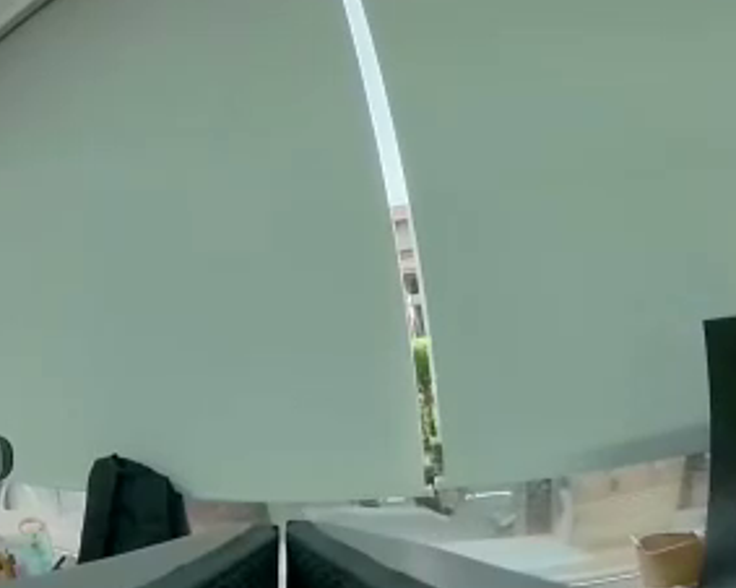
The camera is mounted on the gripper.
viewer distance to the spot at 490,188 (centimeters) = 75.9
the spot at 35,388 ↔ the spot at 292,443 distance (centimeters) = 80.7
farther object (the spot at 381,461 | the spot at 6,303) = spot at 6,303
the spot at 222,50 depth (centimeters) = 87.9
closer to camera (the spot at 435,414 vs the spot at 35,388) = spot at 435,414
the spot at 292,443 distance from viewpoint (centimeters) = 76.9
